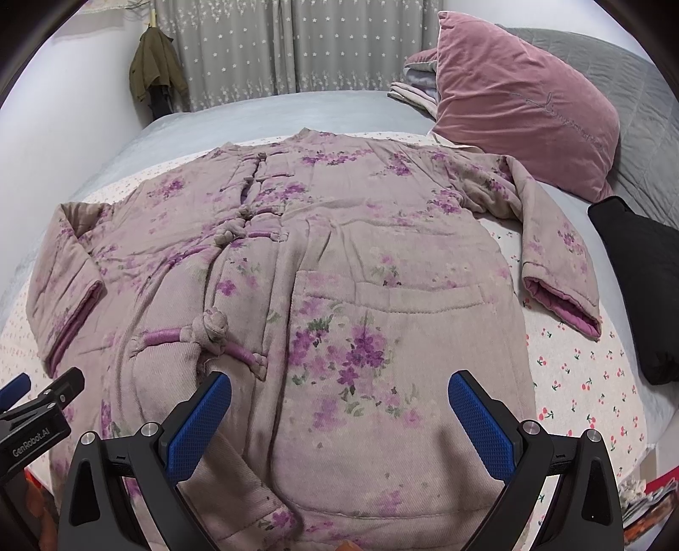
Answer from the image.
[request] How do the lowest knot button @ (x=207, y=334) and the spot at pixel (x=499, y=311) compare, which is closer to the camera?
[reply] Of the spot at pixel (x=499, y=311) and the lowest knot button @ (x=207, y=334), the one nearer the lens is the lowest knot button @ (x=207, y=334).
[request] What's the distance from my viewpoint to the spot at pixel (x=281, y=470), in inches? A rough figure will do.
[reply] The camera is separated from the spot at pixel (x=281, y=470) by 5 in.
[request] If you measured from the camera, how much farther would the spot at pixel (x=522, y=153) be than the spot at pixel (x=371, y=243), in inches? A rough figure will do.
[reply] The spot at pixel (x=522, y=153) is more remote from the camera than the spot at pixel (x=371, y=243) by 8 in.
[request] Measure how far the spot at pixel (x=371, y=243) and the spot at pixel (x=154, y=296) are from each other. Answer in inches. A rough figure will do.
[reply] As the crow flies, the spot at pixel (x=371, y=243) to the spot at pixel (x=154, y=296) is 7 in.
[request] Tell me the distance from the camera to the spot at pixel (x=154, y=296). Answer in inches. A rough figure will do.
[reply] The photo places the spot at pixel (x=154, y=296) at a depth of 6 in.
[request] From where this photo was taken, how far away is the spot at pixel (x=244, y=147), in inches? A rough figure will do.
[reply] Along the camera's viewing axis, the spot at pixel (x=244, y=147) is 17 in out.
